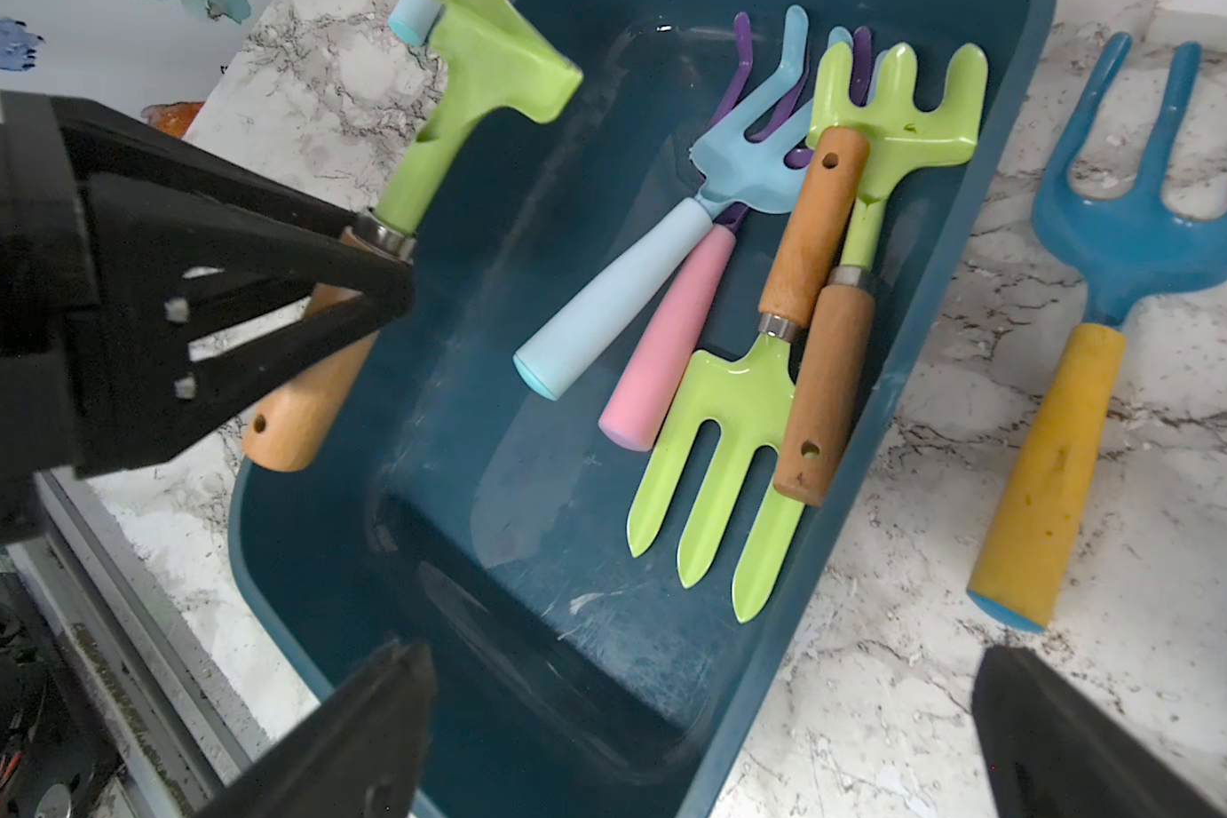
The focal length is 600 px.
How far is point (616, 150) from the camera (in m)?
0.329
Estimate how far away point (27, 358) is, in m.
0.100
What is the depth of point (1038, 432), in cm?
20.8
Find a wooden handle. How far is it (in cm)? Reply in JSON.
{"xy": [815, 228], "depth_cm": 23.5}
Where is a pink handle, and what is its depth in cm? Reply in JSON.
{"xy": [631, 421], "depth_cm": 24.8}
